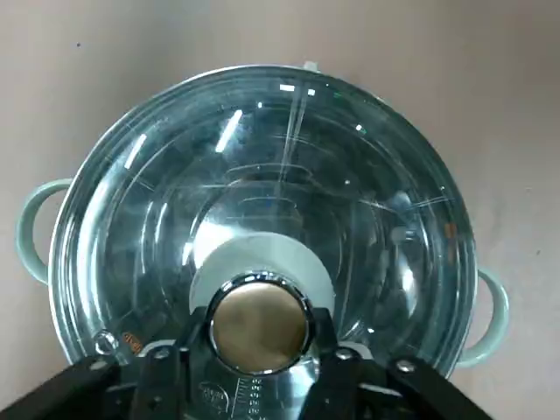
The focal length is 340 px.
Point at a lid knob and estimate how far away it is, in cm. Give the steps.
Pixel: (260, 317)
Endpoints: (211, 328), (307, 328)
Size in pixels = 307 - 211 = 96 px
Physical size ≈ 3.7 cm
Depth = focal length × physical size / size in pixels = 340 × 3.7 / 96 = 13.1 cm
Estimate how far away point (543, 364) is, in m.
0.34
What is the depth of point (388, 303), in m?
0.19
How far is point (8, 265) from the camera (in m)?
0.32
